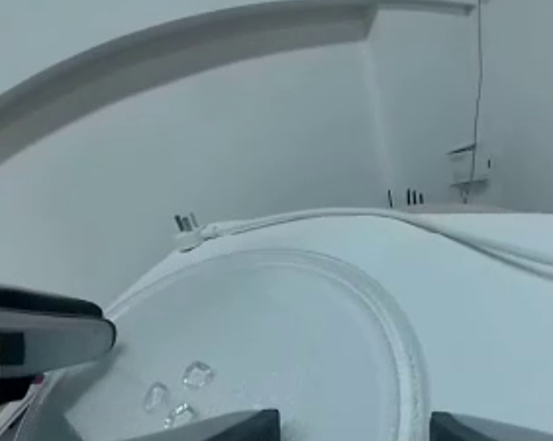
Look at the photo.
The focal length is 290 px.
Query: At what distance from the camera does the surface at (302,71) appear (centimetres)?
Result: Roughly 118.2cm
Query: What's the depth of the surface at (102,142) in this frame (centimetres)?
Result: Roughly 99.5cm
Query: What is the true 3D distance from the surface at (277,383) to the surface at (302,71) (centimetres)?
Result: Roughly 125.8cm
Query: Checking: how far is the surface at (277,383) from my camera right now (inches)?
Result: Roughly 5.1in
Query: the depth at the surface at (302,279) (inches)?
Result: Roughly 7.1in
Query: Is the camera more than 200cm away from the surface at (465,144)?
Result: No
